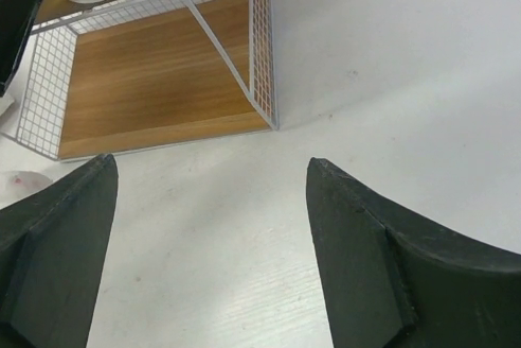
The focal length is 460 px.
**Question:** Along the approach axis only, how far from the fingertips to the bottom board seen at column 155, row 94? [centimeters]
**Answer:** 30.0 centimeters.

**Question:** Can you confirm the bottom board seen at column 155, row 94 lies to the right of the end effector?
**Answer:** No.

